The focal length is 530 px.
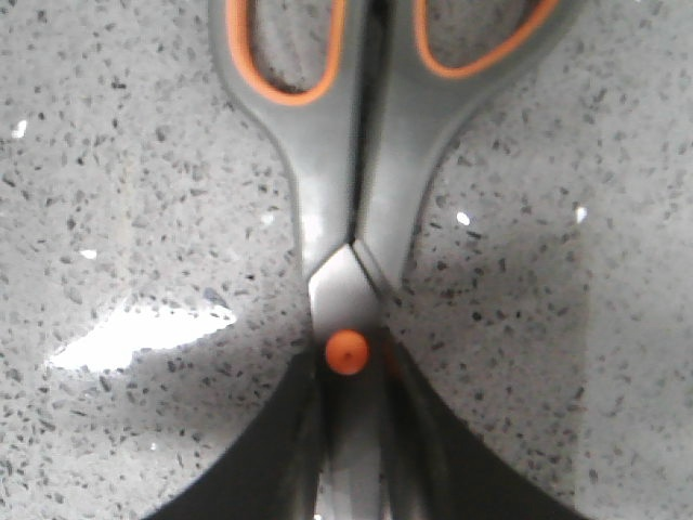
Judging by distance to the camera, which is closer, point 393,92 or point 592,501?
point 393,92

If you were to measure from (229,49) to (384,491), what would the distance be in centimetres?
9.6

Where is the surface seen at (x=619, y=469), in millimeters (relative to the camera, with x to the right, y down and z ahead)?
(67, 54, 131)

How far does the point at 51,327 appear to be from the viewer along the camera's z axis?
12.2 cm

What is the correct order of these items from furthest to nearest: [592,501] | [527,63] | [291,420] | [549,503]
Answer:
[592,501]
[527,63]
[291,420]
[549,503]

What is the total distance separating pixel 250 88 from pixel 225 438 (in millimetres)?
80

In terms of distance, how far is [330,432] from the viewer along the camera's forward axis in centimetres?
11.1

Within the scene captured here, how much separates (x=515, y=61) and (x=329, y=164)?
0.04m

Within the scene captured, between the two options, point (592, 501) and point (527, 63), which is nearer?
point (527, 63)

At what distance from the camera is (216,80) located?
4.59 inches

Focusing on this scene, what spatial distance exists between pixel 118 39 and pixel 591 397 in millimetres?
135

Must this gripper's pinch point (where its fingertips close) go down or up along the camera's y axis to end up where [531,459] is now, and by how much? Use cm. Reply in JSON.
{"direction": "down", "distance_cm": 1.9}

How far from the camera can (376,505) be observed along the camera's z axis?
118 millimetres

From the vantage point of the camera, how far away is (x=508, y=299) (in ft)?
0.41

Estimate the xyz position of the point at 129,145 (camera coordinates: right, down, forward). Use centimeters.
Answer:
(-4.7, -2.2, 11.8)

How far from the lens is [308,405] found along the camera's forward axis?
0.09m

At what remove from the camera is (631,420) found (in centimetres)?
13.0

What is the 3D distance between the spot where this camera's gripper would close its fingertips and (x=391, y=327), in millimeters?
17

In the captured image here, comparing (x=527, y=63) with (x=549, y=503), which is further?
(x=527, y=63)

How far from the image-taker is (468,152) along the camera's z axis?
0.12m

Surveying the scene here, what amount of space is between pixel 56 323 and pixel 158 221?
33 mm

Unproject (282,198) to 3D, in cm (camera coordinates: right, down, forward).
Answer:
(-1.4, -1.1, 12.0)

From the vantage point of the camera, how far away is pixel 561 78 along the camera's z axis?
120 millimetres

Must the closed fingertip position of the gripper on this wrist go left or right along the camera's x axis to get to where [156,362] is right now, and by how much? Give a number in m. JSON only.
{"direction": "left", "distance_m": 0.046}

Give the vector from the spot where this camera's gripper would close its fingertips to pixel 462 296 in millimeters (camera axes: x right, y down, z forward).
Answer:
(25, -21, 8)

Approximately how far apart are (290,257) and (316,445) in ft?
0.14

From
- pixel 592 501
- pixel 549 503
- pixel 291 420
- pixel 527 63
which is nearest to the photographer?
pixel 549 503
